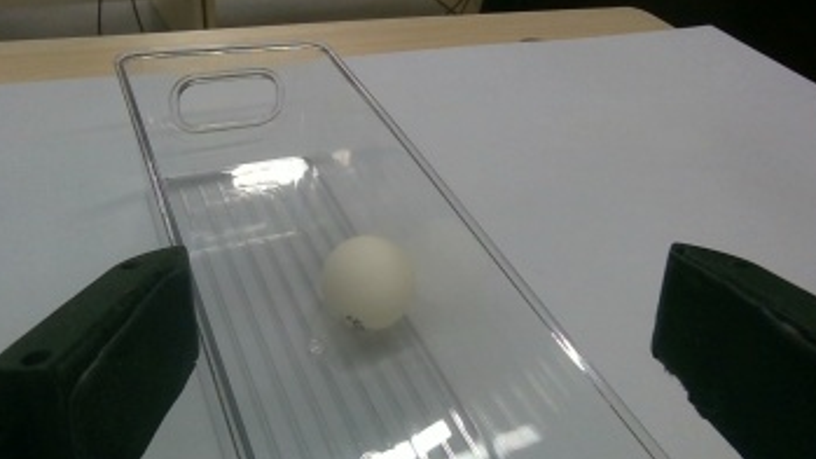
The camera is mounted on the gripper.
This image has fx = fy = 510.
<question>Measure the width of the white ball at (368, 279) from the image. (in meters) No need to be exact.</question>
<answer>Roughly 0.04 m.</answer>
